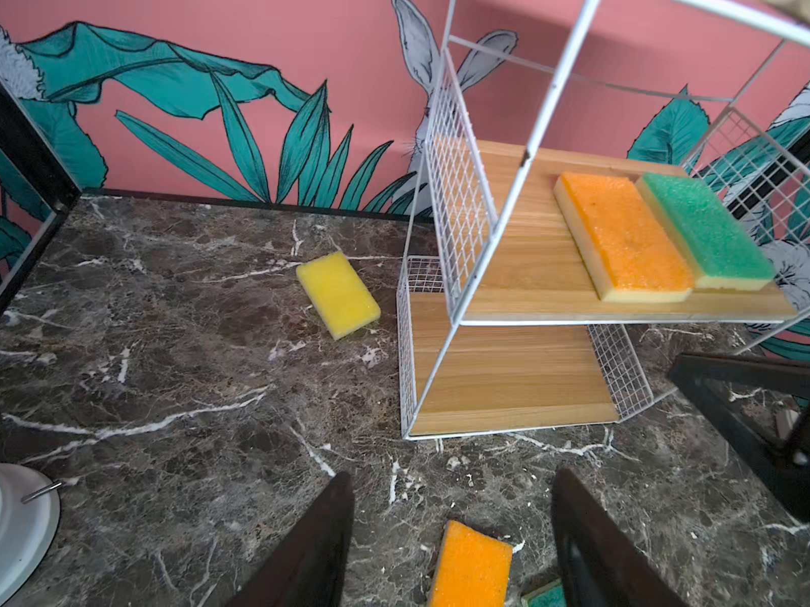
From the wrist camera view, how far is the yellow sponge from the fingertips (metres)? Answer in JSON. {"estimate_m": 0.405}
